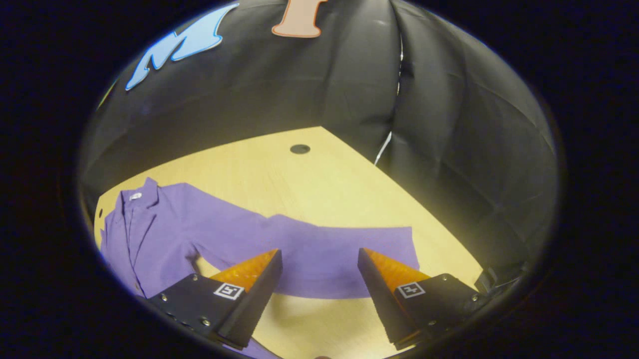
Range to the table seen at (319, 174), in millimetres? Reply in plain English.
The z-distance from the camera to the table seen at (319, 174) is 315 millimetres.
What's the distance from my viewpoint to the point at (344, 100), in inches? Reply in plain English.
The distance from the camera to the point at (344, 100) is 19 inches.
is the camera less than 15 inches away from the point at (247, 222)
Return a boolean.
True
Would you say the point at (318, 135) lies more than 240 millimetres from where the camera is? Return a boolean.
True
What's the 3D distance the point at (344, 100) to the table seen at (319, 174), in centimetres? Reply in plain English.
The segment joining the point at (344, 100) and the table seen at (319, 174) has a length of 37 centimetres.
